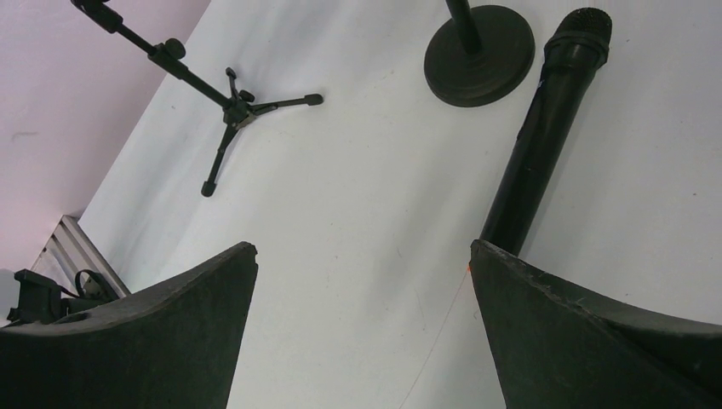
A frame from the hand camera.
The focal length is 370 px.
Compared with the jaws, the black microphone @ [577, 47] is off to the right.
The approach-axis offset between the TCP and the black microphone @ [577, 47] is 20 centimetres.
